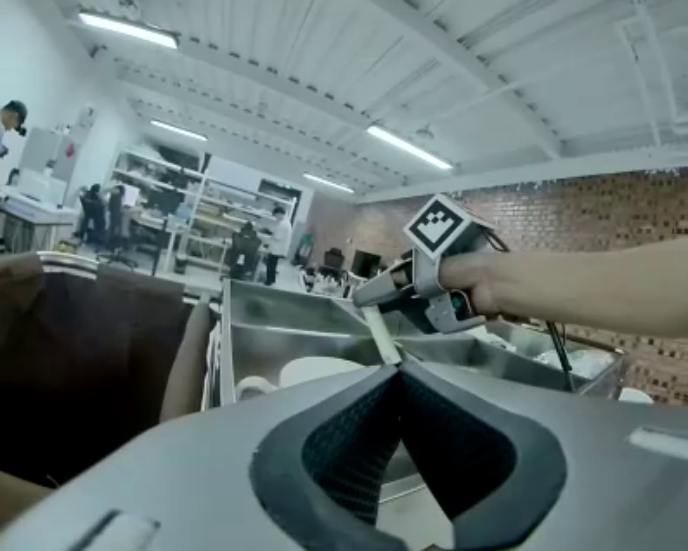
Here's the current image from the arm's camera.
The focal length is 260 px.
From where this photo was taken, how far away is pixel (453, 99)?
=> 204.3 cm
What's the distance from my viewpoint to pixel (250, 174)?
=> 436.2 cm
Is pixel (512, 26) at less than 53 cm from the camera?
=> no
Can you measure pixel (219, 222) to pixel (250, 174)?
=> 101.0 cm
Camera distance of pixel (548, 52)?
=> 106.8 cm
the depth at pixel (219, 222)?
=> 439.4 cm
